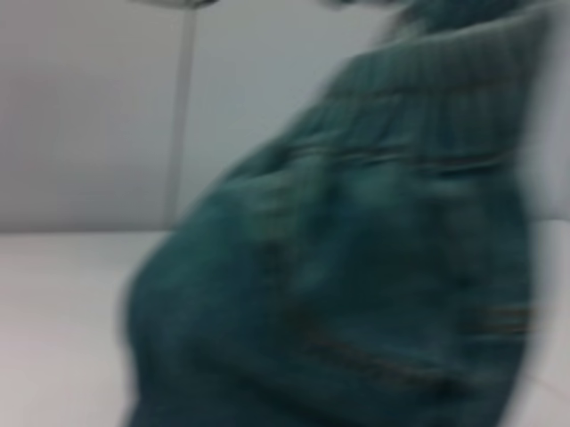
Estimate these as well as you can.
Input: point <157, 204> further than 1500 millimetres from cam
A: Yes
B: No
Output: B: No
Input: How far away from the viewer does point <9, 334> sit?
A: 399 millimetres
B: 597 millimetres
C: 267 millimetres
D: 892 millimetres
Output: A: 399 millimetres
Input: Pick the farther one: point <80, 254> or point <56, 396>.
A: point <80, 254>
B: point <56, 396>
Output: A: point <80, 254>
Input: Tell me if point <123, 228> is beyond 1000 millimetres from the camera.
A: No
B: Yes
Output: A: No
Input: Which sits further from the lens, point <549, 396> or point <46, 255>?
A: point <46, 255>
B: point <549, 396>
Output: A: point <46, 255>
